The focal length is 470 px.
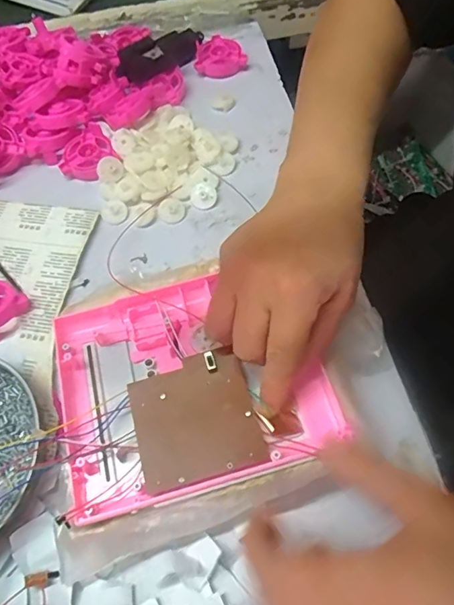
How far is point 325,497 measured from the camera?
0.297 meters

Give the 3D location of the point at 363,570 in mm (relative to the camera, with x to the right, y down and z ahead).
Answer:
(55, 108, 194)

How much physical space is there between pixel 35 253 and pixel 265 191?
8.13 inches

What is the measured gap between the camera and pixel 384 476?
0.727ft

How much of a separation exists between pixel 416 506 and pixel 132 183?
0.331 m

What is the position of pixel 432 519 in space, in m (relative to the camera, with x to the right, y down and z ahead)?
(0.085, 0.089, 0.198)

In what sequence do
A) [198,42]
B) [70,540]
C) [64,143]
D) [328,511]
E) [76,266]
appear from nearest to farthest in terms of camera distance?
[70,540] → [328,511] → [76,266] → [64,143] → [198,42]

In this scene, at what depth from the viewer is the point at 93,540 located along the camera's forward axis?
0.265 meters

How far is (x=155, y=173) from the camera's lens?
16.39 inches

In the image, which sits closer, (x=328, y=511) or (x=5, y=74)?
(x=328, y=511)

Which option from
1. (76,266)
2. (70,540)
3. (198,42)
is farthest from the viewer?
(198,42)

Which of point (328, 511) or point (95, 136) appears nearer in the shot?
point (328, 511)

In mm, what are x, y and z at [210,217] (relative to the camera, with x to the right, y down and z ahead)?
(-15, -75, 403)

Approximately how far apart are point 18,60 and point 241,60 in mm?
234

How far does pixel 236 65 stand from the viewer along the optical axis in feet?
1.600

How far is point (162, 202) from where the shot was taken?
1.329ft

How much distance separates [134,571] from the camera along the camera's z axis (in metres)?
0.284

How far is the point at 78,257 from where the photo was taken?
0.384 meters

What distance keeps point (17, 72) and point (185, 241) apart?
264mm

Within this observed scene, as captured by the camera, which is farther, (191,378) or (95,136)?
(95,136)

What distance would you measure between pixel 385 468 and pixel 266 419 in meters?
0.079

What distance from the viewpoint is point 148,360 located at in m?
0.311

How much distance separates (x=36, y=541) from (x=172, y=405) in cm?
11.6
